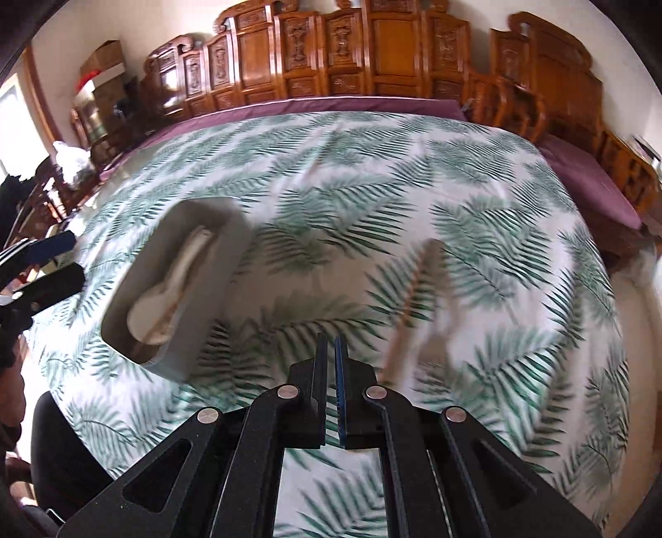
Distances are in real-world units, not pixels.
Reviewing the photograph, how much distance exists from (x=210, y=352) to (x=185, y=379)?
0.039m

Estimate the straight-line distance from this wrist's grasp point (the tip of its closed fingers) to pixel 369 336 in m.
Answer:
0.096

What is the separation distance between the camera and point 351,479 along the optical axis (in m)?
0.150

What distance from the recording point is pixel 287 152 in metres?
0.427

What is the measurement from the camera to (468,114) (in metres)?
0.746

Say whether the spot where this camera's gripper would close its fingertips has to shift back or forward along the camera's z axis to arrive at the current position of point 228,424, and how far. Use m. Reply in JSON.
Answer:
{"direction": "back", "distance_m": 0.061}

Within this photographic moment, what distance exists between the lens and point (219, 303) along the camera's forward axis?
0.247 m

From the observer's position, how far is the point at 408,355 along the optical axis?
0.203 meters

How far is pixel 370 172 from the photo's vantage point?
359mm

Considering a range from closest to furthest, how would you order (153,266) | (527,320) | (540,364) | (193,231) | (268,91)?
(540,364) → (527,320) → (153,266) → (193,231) → (268,91)

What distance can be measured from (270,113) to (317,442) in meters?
1.180

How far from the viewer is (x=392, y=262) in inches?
10.22

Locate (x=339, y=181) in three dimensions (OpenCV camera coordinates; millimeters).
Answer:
(14, -143, 353)

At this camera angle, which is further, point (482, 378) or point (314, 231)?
point (314, 231)

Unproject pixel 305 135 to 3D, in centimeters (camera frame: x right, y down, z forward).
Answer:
(-4.9, -29.8, 46.9)

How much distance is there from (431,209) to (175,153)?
676 mm

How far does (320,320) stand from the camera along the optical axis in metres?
0.232

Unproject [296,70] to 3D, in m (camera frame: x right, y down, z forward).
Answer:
(-0.165, -1.036, 0.944)

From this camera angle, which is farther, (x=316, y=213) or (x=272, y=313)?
(x=316, y=213)

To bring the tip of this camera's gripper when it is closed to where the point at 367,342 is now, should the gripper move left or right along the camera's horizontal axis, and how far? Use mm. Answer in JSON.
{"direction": "right", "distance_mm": 32}

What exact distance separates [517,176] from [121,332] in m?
0.640

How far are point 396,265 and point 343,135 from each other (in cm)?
33.4

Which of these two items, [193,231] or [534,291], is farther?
[193,231]

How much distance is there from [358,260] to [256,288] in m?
0.110

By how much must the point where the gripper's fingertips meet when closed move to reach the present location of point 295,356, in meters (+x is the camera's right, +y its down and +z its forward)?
(-0.031, 0.031, 0.086)

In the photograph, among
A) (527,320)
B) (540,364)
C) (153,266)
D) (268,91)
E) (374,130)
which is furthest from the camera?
(268,91)

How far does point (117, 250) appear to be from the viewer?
346mm
